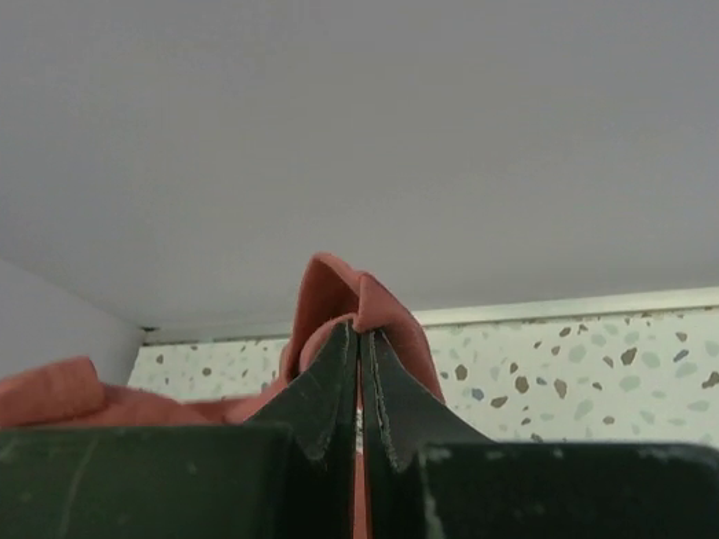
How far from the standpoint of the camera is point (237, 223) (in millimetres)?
588

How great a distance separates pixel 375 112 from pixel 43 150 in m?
0.340

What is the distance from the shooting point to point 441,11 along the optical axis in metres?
0.328

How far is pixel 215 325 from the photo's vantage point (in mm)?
866

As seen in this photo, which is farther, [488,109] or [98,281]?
[98,281]

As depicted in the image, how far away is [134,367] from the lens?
955 millimetres

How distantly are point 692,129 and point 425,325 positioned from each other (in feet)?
1.242

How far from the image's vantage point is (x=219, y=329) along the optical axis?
855 millimetres

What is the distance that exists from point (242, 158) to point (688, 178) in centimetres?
37.0

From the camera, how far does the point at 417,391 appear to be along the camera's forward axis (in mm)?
94

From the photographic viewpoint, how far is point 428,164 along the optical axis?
1.487 ft

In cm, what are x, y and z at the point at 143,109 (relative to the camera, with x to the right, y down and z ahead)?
(-17.9, -13.3, 44.8)

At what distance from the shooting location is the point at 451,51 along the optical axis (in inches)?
13.84

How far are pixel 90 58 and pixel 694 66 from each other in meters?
0.421

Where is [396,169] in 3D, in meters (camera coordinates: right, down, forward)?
(0.032, -0.086, 0.466)

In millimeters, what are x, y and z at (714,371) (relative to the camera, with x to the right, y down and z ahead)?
(334, 97, 502)

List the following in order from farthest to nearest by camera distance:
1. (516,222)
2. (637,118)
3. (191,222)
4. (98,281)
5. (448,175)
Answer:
(98,281), (191,222), (516,222), (448,175), (637,118)

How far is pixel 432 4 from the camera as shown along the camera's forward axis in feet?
1.066

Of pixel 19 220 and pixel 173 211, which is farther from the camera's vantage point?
pixel 19 220

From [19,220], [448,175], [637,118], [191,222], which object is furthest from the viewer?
[19,220]

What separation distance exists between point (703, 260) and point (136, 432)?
0.587 meters

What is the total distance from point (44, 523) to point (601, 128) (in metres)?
0.423

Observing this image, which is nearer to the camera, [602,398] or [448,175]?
[448,175]
